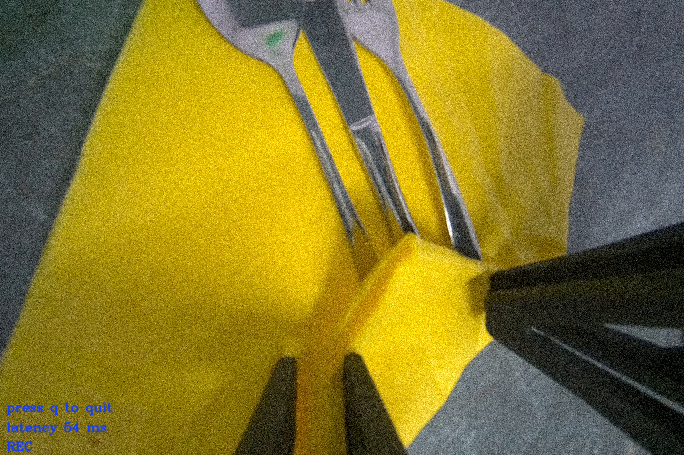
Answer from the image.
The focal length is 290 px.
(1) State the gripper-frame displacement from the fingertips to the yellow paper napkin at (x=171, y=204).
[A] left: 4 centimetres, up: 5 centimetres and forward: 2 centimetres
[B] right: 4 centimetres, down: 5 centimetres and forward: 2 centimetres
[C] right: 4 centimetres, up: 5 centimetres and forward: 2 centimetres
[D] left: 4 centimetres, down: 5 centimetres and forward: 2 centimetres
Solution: [A]
